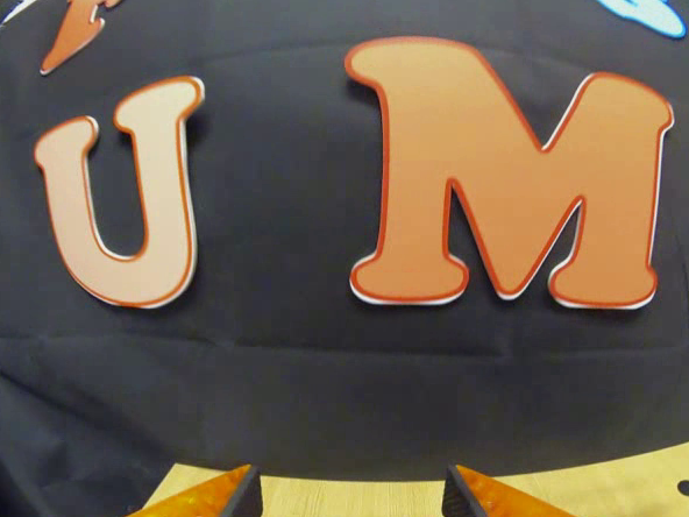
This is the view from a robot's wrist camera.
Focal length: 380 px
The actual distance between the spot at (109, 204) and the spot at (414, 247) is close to 398mm.
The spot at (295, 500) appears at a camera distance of 517mm.
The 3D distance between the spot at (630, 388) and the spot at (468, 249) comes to 377mm.
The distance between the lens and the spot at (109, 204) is 430mm.
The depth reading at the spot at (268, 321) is 443mm.
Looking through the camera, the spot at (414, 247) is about 389mm away.
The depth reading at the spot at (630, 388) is 415mm.
